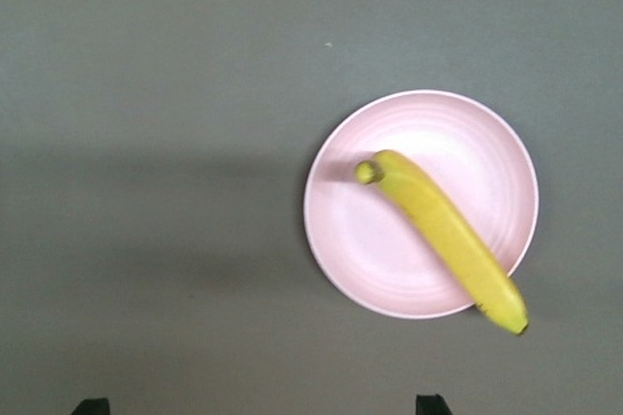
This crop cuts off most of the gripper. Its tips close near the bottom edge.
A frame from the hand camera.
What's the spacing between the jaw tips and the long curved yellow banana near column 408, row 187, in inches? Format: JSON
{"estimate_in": 11.1}
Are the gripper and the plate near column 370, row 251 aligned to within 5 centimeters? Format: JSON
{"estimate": false}
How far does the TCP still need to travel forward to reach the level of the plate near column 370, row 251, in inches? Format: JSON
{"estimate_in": 11.8}
